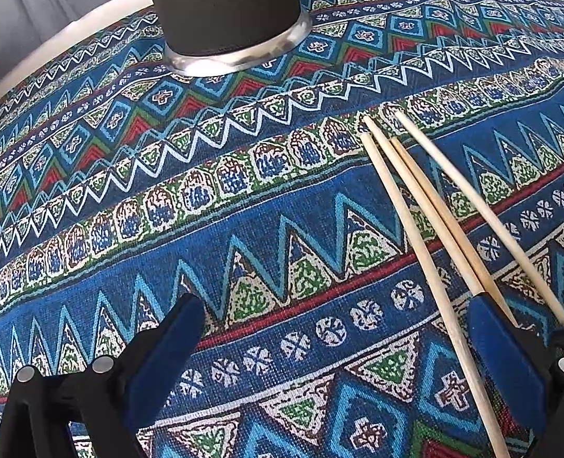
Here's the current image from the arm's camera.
is the blue patterned tablecloth at <283, 202> nearer to camera compared to the spot at <474, 350>
nope
distance from the blue patterned tablecloth at <283, 202> to the spot at <153, 323>? Give it in millimeters. Tell me briefly.
About 77 millimeters, straight-line.
Is the spot at <421, 306> located more distant from the camera compared to the spot at <412, 71>?
nope
I want to know how far the spot at <153, 323> is from the camera. Give it in millimeters. Tell me briefly.
Looks like 124 millimeters.
How far are the spot at <421, 306> and the spot at <412, 71> from each other? Give it in millimeters. Tell me briefly.
approx 141 millimeters
In this picture, how far from the camera is the spot at <381, 445>? Give it in millimeters. Tell me briefly.
Roughly 90 millimeters.
